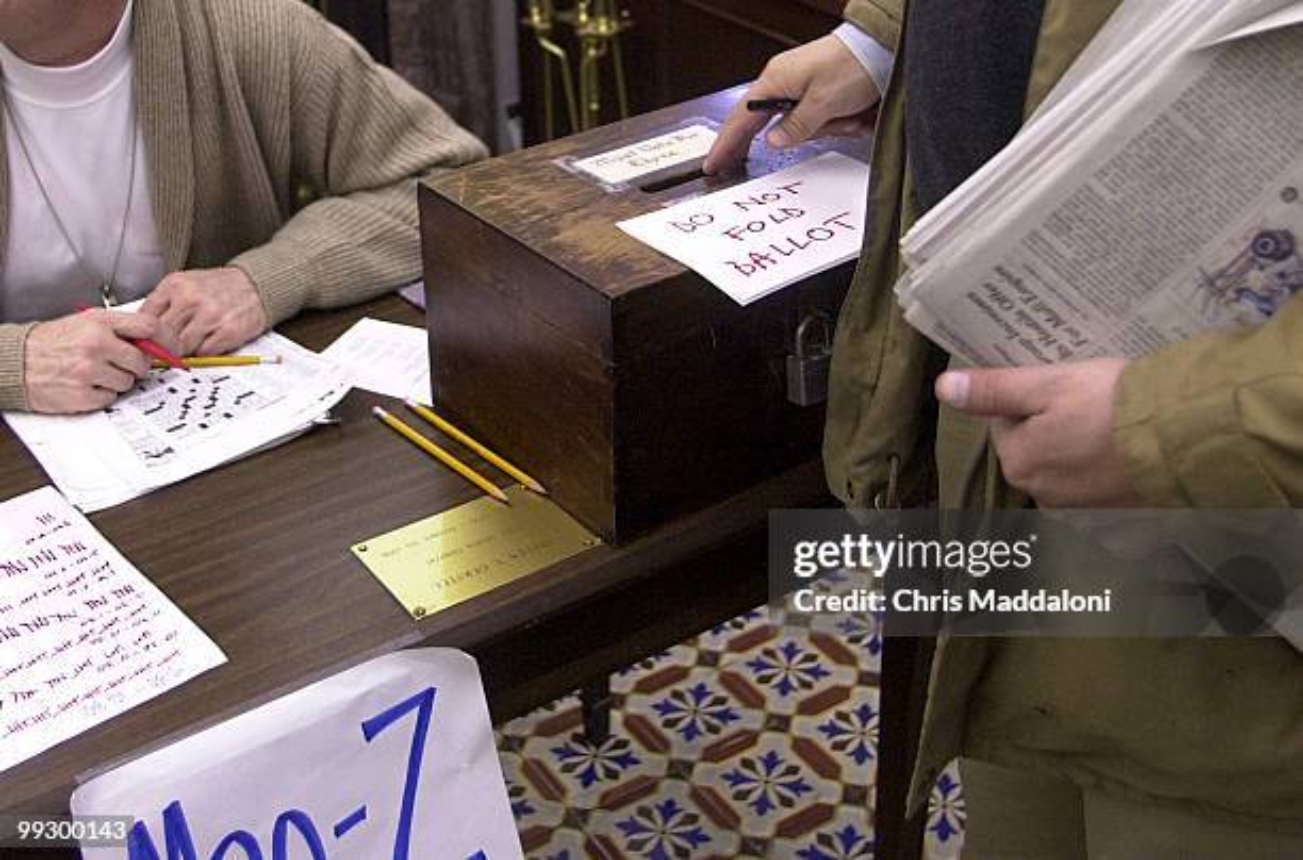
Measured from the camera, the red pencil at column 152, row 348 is 2.50 m away.
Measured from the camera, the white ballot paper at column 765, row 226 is 2.27 m away.
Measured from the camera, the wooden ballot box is 2.14 m away.
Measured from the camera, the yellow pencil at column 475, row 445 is 2.37 m away.
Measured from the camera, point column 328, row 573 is 2.21 m away.
